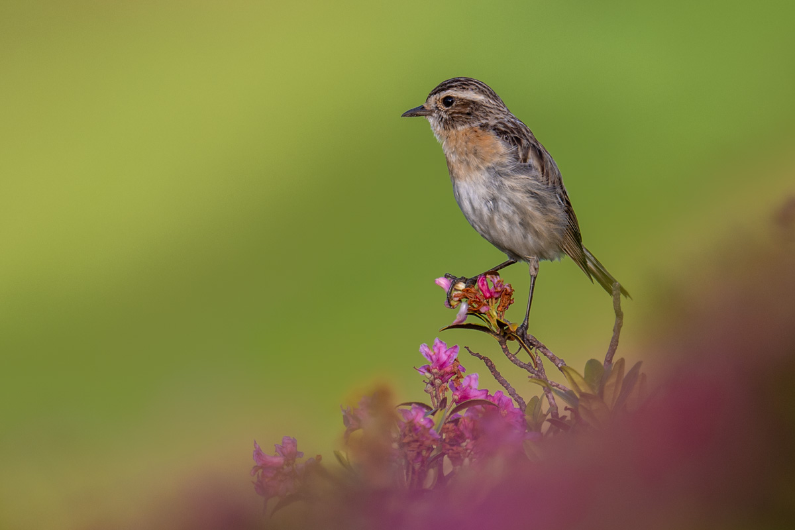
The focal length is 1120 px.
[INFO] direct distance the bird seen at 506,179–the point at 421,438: 20.1 cm
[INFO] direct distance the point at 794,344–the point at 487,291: 10.9 cm
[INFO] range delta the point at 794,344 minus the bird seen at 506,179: -22.7 cm
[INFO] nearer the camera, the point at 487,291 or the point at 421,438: The point at 421,438
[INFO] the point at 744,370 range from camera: 23.4 cm
